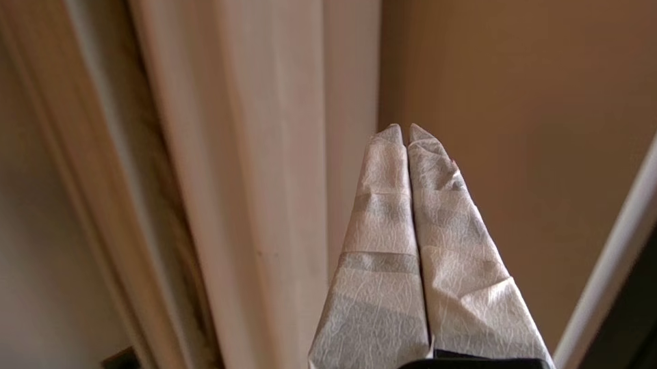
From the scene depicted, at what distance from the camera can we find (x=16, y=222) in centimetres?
77.7

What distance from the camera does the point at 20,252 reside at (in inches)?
31.63

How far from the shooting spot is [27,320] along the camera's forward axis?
0.87m

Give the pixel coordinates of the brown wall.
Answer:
[544,87]

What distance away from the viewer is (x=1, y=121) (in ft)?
2.30

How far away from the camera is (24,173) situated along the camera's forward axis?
0.75m

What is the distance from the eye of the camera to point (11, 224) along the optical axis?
77.5cm

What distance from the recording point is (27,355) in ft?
2.96
